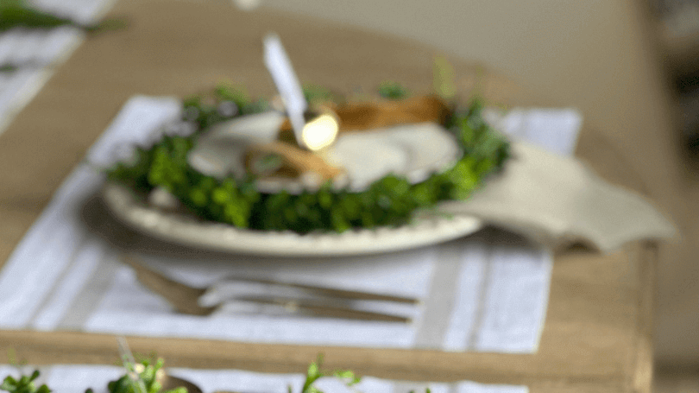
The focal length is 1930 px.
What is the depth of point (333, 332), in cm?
133.7
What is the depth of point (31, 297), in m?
1.395
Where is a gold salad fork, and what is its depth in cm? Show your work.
Location: (286, 301)
Edge pixels: (137, 279), (412, 310)
Apparent size = sqrt((412 - 137)^2 + (310 - 279)^2) = 277 px
Real size ≈ 19.6 cm
Depth = focal length * real size / apparent size = 1930 * 19.6 / 277 = 136.6 cm
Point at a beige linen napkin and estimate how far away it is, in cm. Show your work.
Location: (563, 204)
Edge pixels: (443, 204), (676, 230)
Apparent size = sqrt((676 - 443)^2 + (230 - 204)^2) = 234 px
Real size ≈ 17.8 cm
Depth = focal length * real size / apparent size = 1930 * 17.8 / 234 = 146.8 cm
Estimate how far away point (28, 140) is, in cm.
168.1
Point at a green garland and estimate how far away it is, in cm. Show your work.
Location: (318, 202)
Edge pixels: (108, 175), (494, 172)
Apparent size = sqrt((494 - 108)^2 + (175 - 172)^2) = 386 px
Real size ≈ 28.6 cm
Depth = focal length * real size / apparent size = 1930 * 28.6 / 386 = 143.0 cm
